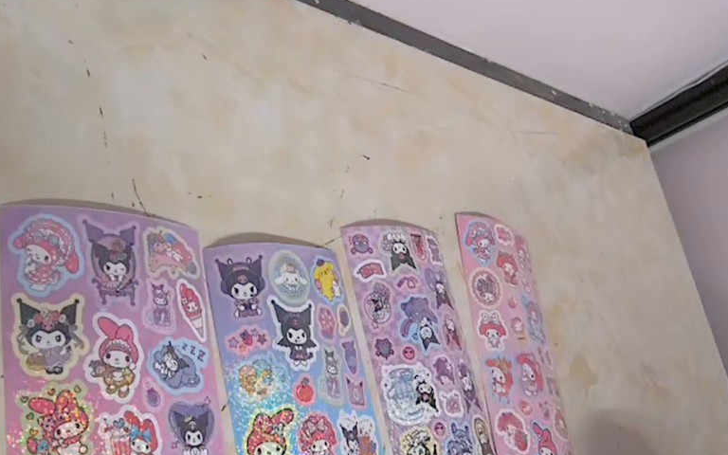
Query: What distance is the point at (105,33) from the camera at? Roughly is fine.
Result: 29 cm
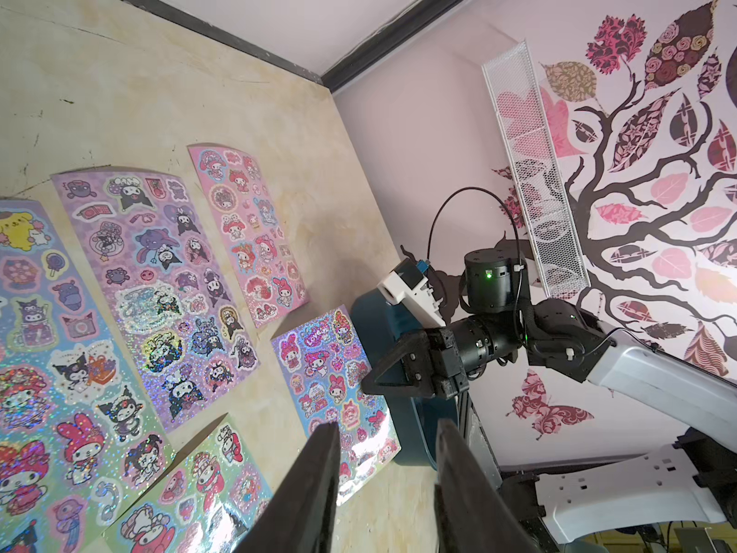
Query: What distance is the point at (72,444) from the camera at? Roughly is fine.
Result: 17 cm
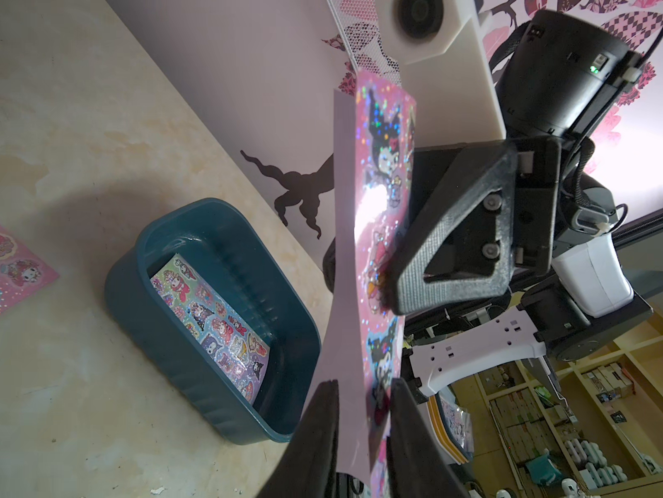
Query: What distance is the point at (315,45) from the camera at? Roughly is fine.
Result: 49 cm
